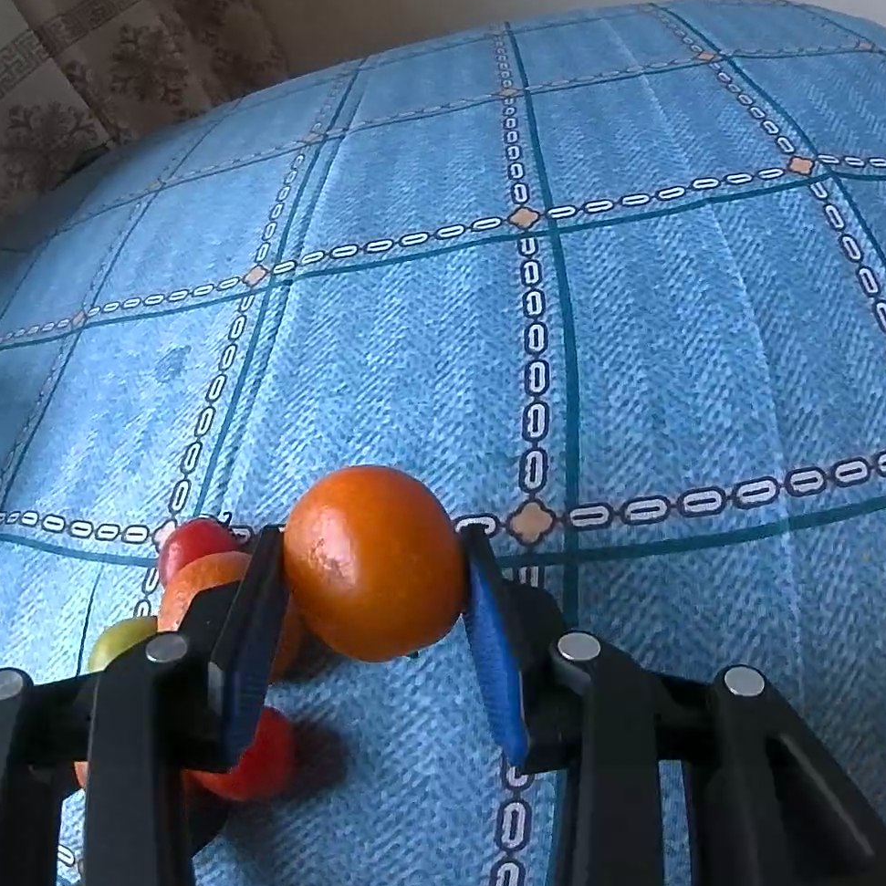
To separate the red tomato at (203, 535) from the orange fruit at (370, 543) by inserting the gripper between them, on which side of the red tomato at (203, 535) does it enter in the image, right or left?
right
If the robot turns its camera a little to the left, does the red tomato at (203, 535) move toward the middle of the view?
yes
